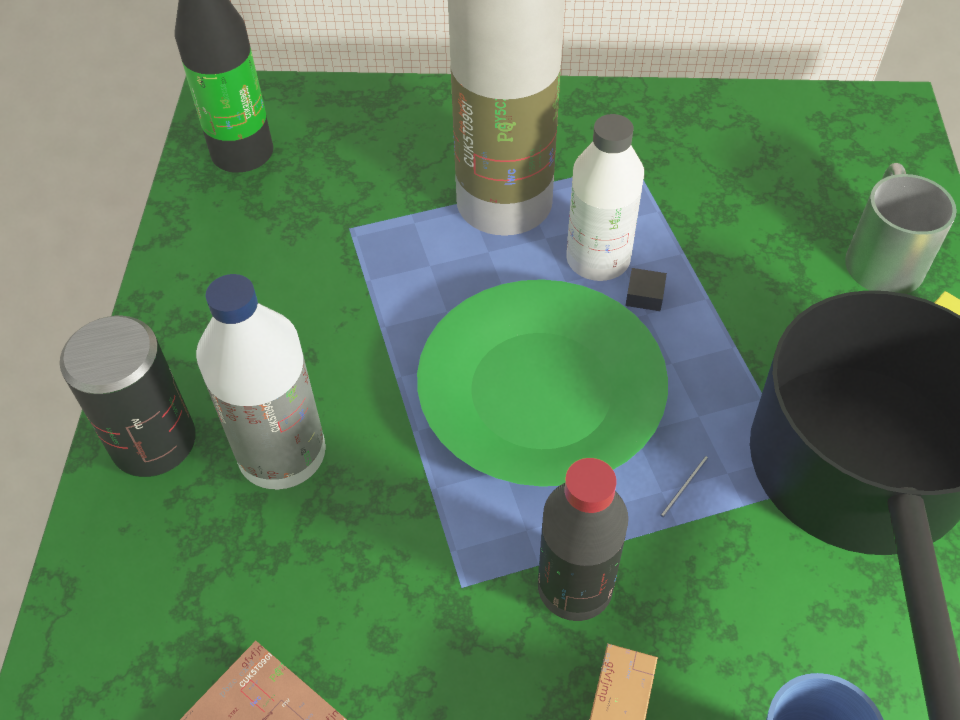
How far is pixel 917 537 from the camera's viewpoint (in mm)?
652

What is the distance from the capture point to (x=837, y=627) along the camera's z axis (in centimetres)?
72.4

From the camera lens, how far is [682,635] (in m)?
0.722

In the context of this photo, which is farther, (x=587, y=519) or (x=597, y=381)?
(x=597, y=381)

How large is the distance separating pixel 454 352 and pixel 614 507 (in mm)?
254

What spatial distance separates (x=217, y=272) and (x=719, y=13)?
0.649 meters

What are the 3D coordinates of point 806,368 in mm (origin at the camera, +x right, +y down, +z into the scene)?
(260, 7, 837)

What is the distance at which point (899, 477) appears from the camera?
0.786 m

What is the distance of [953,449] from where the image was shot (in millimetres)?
800

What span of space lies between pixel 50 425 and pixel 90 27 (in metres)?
1.064

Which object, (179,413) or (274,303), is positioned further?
(274,303)

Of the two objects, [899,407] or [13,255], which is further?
[13,255]

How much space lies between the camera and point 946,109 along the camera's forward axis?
7.098 feet

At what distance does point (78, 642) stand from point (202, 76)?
1.548 ft

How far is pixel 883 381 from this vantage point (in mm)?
837

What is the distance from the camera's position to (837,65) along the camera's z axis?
1.239m

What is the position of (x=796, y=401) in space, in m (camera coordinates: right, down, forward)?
(0.249, 0.033, 0.827)
